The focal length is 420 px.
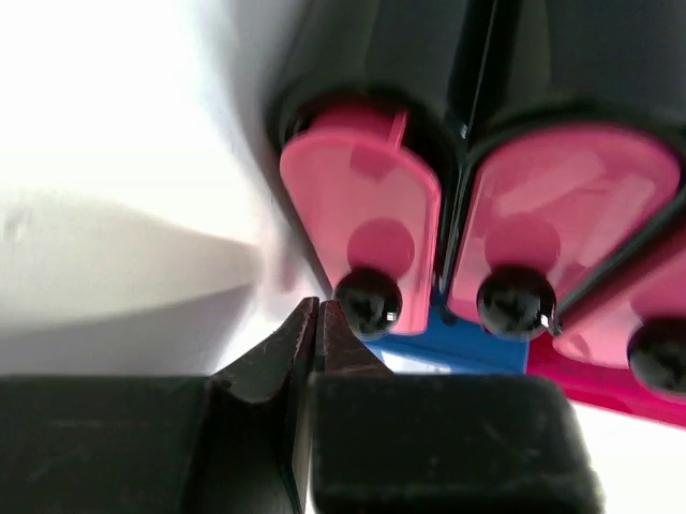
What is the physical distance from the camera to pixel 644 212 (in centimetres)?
11.5

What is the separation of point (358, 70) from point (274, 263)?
0.079 metres

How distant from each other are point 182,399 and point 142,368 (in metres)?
0.076

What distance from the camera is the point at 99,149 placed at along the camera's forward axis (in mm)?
76

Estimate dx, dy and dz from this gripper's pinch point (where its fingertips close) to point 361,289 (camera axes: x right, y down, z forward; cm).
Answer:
(1.6, -0.5, 1.9)

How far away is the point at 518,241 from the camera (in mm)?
148

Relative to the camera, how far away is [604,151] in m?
0.099

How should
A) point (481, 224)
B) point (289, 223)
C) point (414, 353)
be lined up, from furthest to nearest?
point (414, 353), point (289, 223), point (481, 224)

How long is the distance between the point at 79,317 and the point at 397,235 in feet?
0.318

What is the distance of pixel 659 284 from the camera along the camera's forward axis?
0.444ft

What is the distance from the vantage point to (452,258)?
18.1cm

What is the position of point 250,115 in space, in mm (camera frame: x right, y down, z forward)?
(-25, -43, 123)

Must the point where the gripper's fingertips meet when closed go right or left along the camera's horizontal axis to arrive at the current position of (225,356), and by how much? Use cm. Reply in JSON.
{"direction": "left", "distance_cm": 3.1}

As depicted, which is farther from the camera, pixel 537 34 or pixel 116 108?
pixel 537 34

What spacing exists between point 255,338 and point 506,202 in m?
0.100

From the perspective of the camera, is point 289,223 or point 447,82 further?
point 289,223

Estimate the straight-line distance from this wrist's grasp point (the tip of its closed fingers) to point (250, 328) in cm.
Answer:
2.7

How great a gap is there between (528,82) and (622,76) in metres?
0.019

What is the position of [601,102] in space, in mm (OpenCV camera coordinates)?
(60, -36, 93)

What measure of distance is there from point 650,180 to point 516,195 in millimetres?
32

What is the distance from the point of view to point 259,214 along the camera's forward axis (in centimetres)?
14.2

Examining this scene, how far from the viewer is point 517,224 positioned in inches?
5.42

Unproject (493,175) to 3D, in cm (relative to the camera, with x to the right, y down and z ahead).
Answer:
(4.5, -2.5, 12.0)

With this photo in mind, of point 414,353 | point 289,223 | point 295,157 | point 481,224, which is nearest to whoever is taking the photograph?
point 295,157

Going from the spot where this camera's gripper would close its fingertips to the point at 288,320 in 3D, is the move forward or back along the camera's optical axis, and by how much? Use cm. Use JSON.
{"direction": "back", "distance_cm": 3.1}

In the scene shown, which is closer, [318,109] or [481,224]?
[318,109]

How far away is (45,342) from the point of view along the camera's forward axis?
0.073 meters
